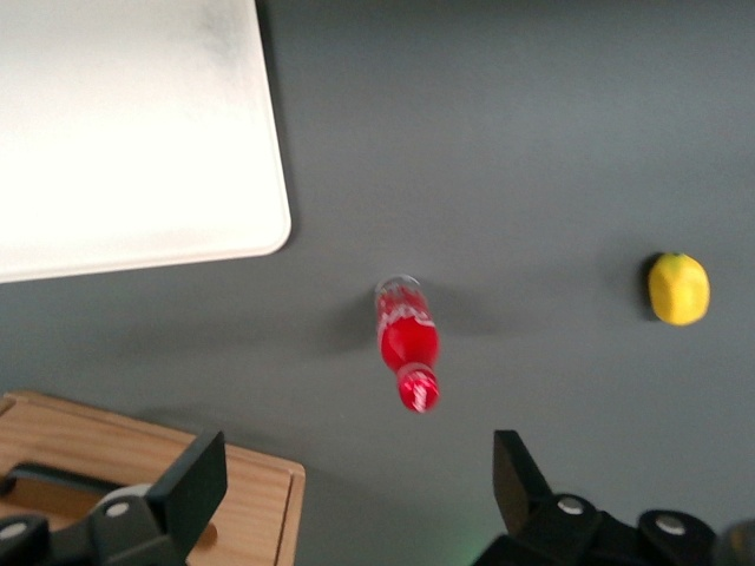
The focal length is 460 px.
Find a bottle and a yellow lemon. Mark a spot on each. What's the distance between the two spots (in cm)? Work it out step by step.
Bottle: pixel (407, 342), depth: about 36.0 cm
Yellow lemon: pixel (681, 289), depth: about 45.8 cm
Gap in the image plane: about 28.6 cm
Depth gap = 45.8 - 36.0 = 9.8 cm
Straight-line distance = sqrt(gap in the image plane^2 + depth gap^2) = sqrt(28.6^2 + 9.8^2) = 30.2 cm
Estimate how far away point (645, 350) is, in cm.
53.3
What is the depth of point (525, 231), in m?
0.470
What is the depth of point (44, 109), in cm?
39.7
